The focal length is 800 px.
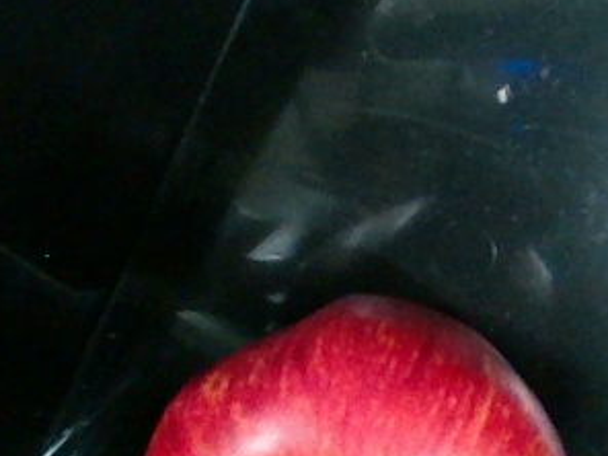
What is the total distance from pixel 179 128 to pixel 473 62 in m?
0.061

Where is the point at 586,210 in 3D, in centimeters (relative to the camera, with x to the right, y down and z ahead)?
(5.6, -0.4, 15.3)

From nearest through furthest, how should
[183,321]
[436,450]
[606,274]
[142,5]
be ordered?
1. [436,450]
2. [142,5]
3. [606,274]
4. [183,321]

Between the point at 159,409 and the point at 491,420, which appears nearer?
the point at 491,420

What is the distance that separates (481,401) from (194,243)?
85 millimetres

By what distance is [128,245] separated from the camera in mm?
176

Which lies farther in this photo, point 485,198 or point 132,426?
point 132,426

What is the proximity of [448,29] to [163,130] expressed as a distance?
5.9 centimetres

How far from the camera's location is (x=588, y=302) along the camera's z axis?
15.6cm

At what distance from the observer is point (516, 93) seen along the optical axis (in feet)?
0.500

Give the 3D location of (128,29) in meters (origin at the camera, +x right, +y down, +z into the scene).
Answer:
(-0.027, -0.031, 0.131)

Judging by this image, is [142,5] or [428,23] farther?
[428,23]

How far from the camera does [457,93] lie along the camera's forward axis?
0.156 metres

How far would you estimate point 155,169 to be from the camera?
0.168m

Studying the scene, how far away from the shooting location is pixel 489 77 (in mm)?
153

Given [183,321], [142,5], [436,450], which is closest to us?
[436,450]

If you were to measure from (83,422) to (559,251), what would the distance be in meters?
0.117

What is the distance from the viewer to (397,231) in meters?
0.165

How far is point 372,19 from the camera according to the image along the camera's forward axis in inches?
6.21

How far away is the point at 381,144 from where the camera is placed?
0.162 m

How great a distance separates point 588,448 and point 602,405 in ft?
0.034

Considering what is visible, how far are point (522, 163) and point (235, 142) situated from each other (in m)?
0.060

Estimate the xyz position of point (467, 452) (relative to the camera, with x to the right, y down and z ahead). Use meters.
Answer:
(0.023, 0.031, 0.107)
